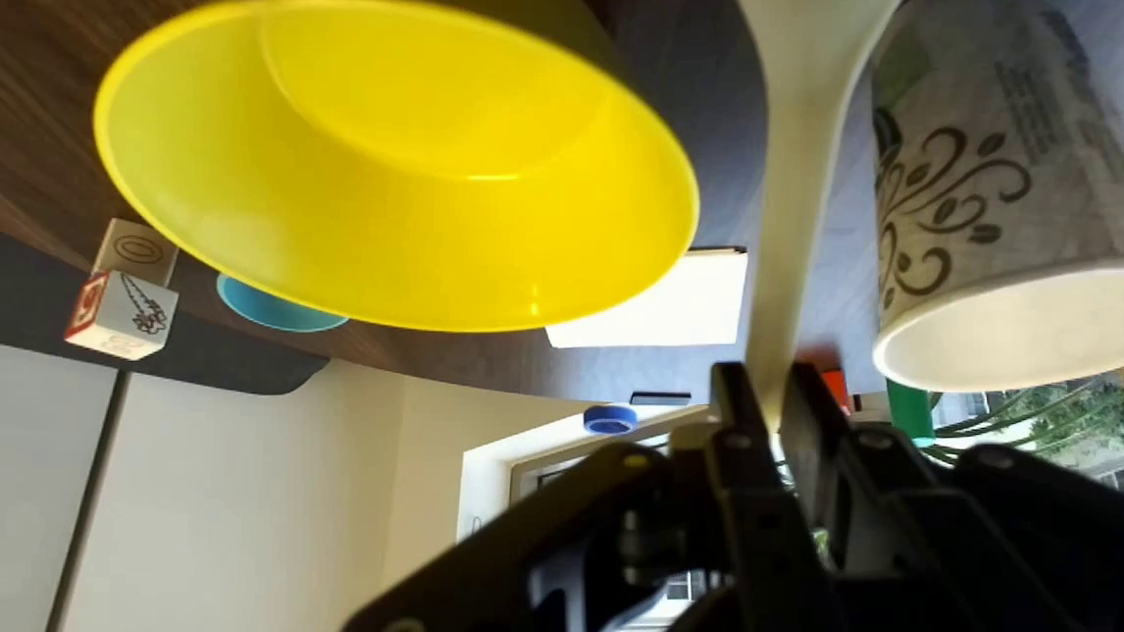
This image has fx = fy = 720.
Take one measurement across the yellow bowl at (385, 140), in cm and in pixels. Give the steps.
Real size ≈ 16.3 cm
Opposite edges: (101, 156), (684, 156)
Size in pixels = 684 − 101 = 583 px
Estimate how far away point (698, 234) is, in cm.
37.2
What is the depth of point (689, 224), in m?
0.235
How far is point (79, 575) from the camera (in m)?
1.283
